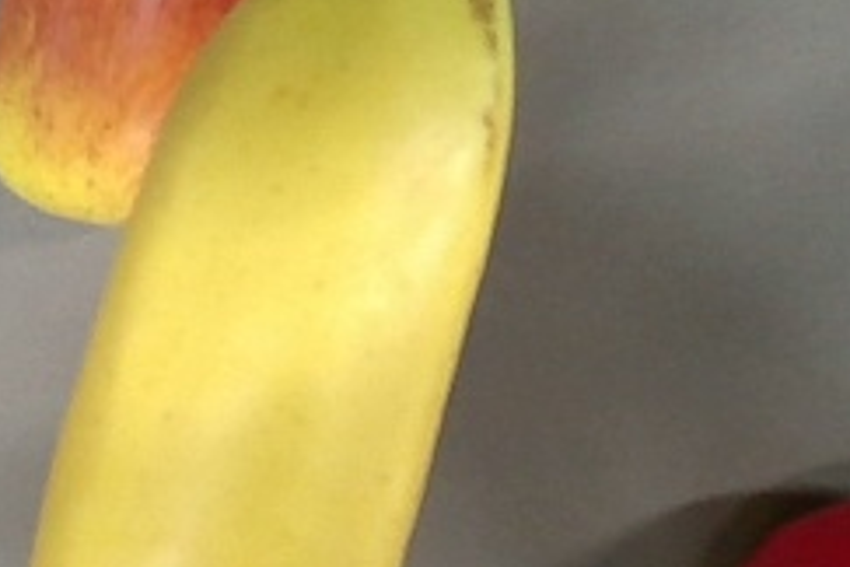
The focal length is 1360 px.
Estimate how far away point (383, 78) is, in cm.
12.3
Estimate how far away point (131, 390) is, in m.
0.124
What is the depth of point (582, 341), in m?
0.281
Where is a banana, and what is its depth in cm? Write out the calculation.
Position in the image: (246, 435)
Endpoints: (51, 476), (404, 549)
Apparent size = √((404 - 51)² + (549 - 476)²) = 360 px
Real size ≈ 3.4 cm
Depth = focal length × real size / apparent size = 1360 × 3.4 / 360 = 12.8 cm
